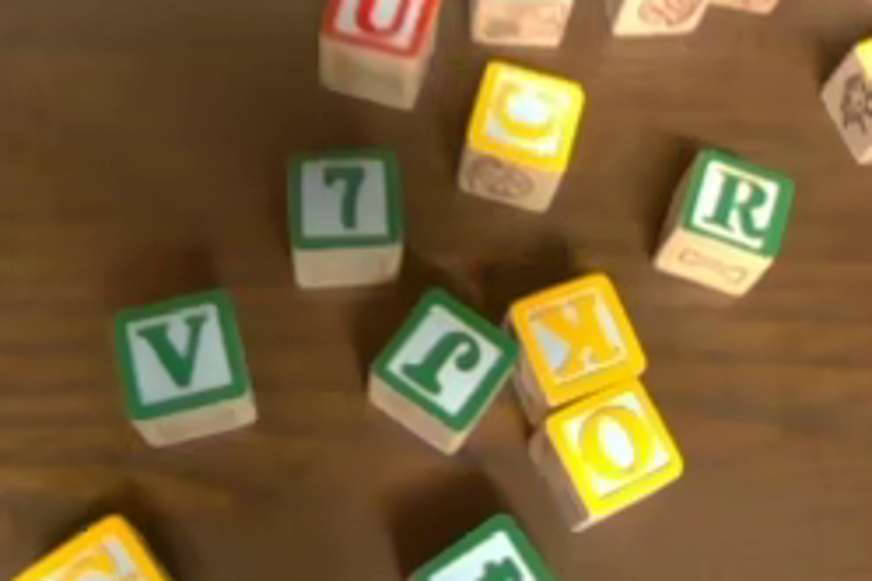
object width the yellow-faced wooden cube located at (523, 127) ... 0.029m.
